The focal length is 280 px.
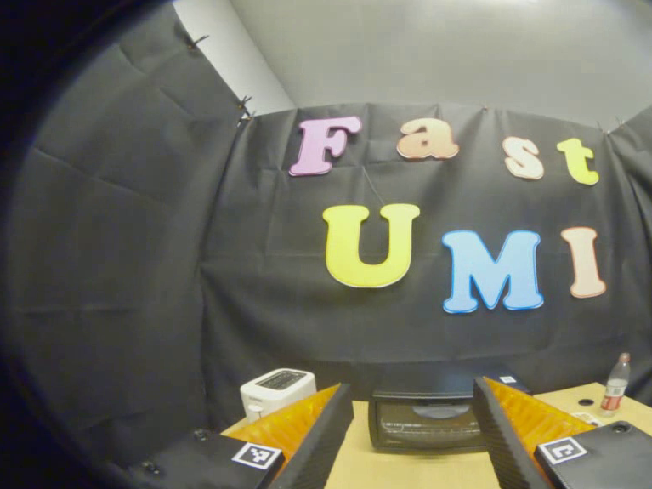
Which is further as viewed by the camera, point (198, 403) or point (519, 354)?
point (198, 403)

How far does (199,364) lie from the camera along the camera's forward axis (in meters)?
0.899

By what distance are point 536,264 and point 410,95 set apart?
7.545 feet

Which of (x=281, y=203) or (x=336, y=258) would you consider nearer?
(x=336, y=258)

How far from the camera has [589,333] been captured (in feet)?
1.964

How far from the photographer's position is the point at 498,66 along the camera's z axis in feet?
4.897

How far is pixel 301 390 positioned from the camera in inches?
24.85

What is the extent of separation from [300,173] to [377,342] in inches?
33.03

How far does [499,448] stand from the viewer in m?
0.059

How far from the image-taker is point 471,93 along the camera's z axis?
1925 mm

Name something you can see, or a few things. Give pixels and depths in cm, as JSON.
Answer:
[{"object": "electric oven", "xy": [426, 421], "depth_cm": 44.3}]

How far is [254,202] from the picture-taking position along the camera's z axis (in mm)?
1123

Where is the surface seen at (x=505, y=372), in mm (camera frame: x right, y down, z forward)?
(438, 378, 511)

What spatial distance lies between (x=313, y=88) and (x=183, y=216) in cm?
228.6

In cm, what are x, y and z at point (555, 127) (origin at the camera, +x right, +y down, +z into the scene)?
(108.7, -73.1, 89.2)

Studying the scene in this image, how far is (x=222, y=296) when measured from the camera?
3.377 feet

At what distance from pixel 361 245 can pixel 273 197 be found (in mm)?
453
